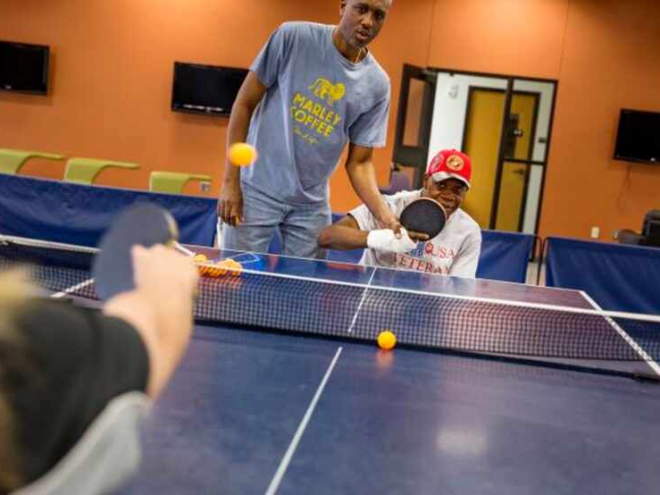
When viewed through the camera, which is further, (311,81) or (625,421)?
(311,81)

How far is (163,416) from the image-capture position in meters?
1.61

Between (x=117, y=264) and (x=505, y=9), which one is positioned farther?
(x=505, y=9)

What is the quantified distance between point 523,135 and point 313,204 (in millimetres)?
8786

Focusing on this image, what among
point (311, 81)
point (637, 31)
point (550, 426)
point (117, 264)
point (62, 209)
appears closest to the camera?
point (117, 264)

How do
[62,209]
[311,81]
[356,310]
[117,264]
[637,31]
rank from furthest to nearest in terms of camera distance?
1. [637,31]
2. [62,209]
3. [311,81]
4. [356,310]
5. [117,264]

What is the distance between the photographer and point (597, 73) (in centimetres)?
1039

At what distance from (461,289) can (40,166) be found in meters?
8.98

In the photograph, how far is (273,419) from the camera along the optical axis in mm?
1652

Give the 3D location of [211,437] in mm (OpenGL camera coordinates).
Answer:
(-239, -382, -1528)

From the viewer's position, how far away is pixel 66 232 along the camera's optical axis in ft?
17.7

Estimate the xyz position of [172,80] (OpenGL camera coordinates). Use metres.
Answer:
(-2.17, 2.30, -10.48)

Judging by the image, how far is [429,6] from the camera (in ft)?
34.1

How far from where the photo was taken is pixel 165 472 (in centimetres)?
136

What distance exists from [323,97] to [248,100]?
12.9 inches

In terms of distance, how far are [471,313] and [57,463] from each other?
2.28m

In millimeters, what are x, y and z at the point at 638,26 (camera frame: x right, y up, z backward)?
(4208, 3019, -10251)

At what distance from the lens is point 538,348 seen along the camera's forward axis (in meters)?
2.59

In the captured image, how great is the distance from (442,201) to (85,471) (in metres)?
3.05

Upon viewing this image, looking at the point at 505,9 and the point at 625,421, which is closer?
the point at 625,421

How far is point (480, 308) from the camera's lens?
117 inches

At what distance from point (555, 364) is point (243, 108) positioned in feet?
5.69

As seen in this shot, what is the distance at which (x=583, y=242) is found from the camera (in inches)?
202
